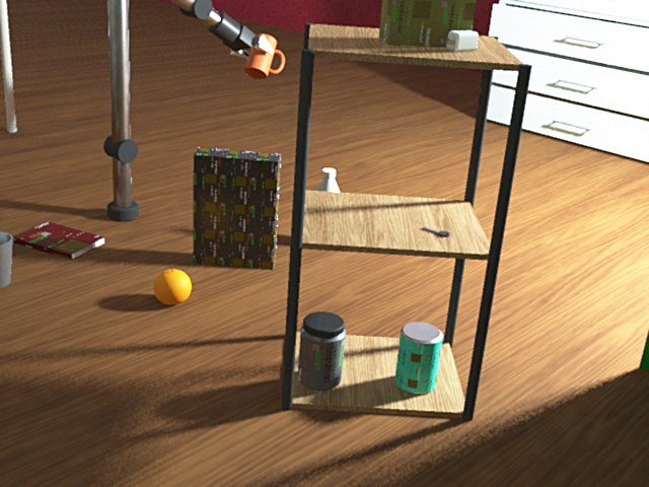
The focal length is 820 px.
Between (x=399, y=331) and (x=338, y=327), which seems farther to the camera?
(x=399, y=331)

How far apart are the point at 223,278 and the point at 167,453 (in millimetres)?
629

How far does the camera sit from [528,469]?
1.306 m

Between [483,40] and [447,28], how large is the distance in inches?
4.98

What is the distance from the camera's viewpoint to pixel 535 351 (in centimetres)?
165.3

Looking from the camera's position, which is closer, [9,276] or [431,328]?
[431,328]

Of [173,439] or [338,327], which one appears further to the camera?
[338,327]

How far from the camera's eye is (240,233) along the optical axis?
1.886m

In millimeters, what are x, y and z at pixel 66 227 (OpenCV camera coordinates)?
(-636, -39, 2022)

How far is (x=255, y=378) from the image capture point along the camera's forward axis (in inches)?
58.68

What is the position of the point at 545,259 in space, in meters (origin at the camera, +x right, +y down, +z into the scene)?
(0.561, 0.040, 2.088)

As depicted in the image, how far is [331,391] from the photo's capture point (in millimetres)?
1453

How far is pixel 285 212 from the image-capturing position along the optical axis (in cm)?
226.2

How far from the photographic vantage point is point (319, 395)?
4.720 ft

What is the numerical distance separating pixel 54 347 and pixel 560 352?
3.246ft

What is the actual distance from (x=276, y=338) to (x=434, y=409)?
367 millimetres

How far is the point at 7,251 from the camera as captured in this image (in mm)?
1720

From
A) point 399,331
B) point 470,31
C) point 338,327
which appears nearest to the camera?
point 470,31

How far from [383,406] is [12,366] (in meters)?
0.666

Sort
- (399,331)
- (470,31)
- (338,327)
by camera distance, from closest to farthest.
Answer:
(470,31) → (338,327) → (399,331)

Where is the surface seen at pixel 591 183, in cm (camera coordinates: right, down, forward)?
(87.7, -19.8, 269.6)

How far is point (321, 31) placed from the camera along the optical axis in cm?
132.9

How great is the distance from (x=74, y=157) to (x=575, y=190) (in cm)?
158.5
